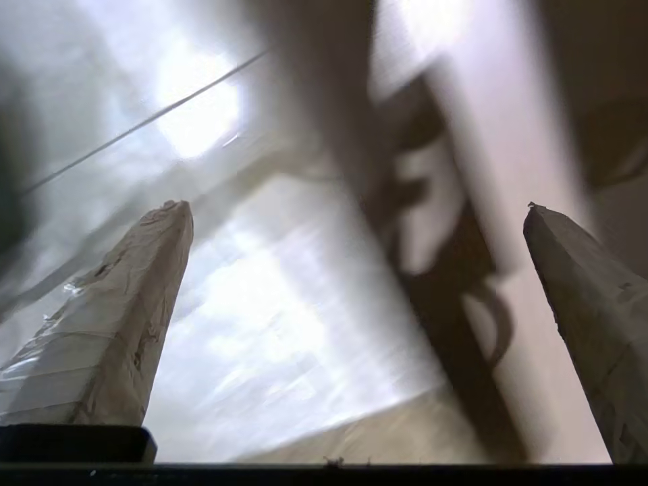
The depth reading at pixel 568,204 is 29.9 cm.
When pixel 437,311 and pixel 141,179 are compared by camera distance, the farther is pixel 141,179.
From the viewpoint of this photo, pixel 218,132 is 52.8 cm away.
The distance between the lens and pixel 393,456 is 39.6 cm.
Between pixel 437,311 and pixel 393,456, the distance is 15.8 cm.
